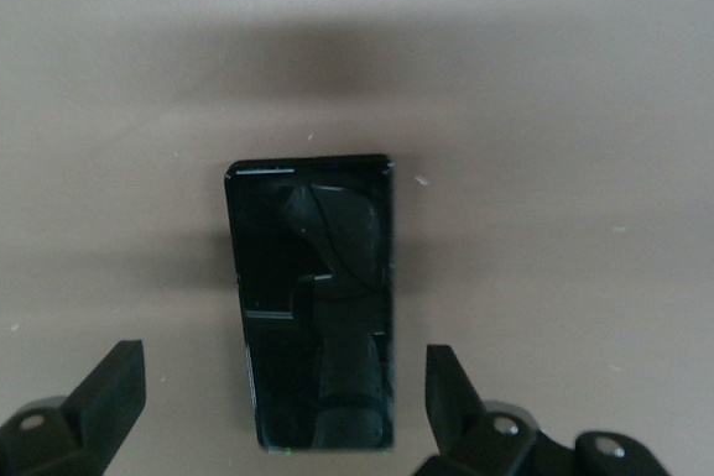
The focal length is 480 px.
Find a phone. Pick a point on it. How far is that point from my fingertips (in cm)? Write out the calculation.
Where the fingertips would meet: at (289, 355), depth: about 16.4 cm
Phone: at (311, 219), depth: about 20.2 cm
Ahead = object depth - fingertip depth = 20.2 - 16.4 = 3.8 cm
Right of the fingertips: about 0.7 cm
Down from the fingertips: about -4.4 cm
Distance = sqrt(ahead^2 + right^2 + down^2) = sqrt(3.8^2 + 0.7^2 + (-4.4)^2) = 5.9 cm
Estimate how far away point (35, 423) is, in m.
0.10
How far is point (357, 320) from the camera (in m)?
0.22
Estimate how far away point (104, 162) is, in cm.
21.1
